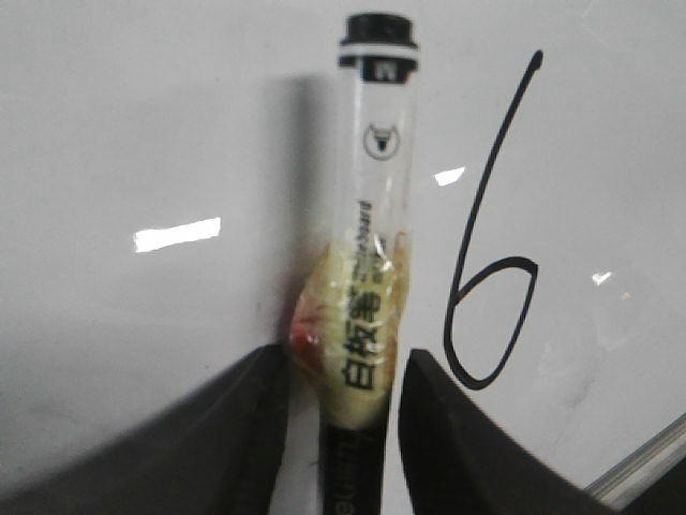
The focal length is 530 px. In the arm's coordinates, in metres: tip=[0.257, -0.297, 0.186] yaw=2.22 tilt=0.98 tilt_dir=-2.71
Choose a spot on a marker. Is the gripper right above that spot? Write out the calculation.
Marker: pixel (348, 310)
Where the gripper would land: (342, 386)
Gap right in the image ≈ -0.007 m
Gap up in the image ≈ 0.008 m
Image right, in the arm's axes = (cos(yaw), sin(yaw)) = (cos(2.22), sin(2.22)) = (-0.605, 0.797)
Image up, in the arm's axes = (-sin(yaw), cos(yaw)) = (-0.797, -0.605)
Move = gap right * image right + gap up * image up = -0.007 * (-0.605, 0.797) + 0.008 * (-0.797, -0.605) = (-0.002, -0.010) m
Goal = tip + move = (0.257, -0.297) + (-0.002, -0.010) = (0.255, -0.307) m
Length of the move = sqrt((-0.002)^2 + (-0.010)^2) = 0.010 m
Lined up (within 0.02 m)? 0.010 < 0.02, so yes
